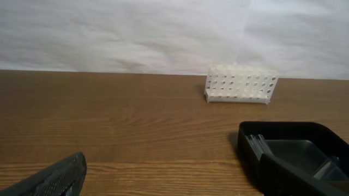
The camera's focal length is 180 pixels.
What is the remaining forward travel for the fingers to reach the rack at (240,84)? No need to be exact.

Approximately 37 cm.

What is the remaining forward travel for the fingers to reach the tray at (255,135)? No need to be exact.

Approximately 22 cm.

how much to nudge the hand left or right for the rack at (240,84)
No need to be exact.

Should be 17 cm right.

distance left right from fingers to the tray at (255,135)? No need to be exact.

17 cm right, more or less.

